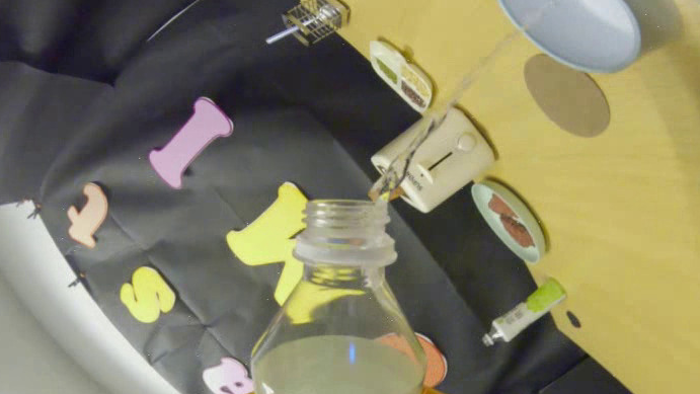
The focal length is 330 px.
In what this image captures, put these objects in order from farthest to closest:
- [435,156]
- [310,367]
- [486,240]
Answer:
1. [486,240]
2. [435,156]
3. [310,367]

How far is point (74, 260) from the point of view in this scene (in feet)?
2.73

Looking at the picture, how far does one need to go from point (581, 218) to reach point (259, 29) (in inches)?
33.60

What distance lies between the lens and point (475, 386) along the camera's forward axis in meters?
0.76

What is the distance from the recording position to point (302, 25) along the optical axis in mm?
521

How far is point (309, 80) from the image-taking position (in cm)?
74.0

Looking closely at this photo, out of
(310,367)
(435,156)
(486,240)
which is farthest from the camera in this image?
(486,240)

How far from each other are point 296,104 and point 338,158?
0.18 meters

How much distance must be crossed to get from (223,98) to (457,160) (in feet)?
1.99

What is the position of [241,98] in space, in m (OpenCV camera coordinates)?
(-0.263, -0.294, 0.759)

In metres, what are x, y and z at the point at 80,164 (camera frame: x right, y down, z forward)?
(-0.902, -0.180, 0.827)

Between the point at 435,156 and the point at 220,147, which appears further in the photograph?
the point at 220,147

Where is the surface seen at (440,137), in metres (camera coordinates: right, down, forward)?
(0.135, -0.107, 0.474)

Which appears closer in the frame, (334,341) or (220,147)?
(334,341)

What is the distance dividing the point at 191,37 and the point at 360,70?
1.645 feet

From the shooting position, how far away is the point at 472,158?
0.48 m

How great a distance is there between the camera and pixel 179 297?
786mm

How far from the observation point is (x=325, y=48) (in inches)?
28.61

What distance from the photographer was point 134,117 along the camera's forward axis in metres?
0.79

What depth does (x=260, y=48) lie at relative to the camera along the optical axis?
0.74m

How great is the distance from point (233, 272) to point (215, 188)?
0.25 meters

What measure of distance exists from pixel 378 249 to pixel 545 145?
15.70 inches

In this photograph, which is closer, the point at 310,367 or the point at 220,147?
the point at 310,367
